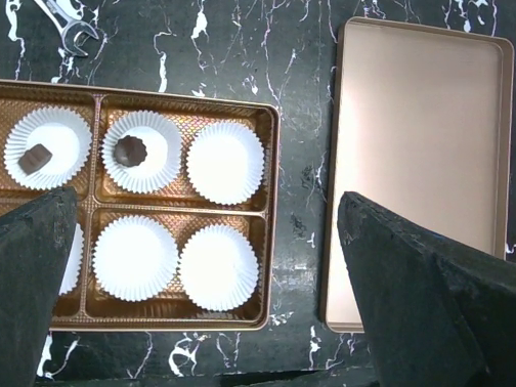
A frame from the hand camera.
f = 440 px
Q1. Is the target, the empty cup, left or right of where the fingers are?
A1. right

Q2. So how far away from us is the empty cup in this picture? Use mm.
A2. 410

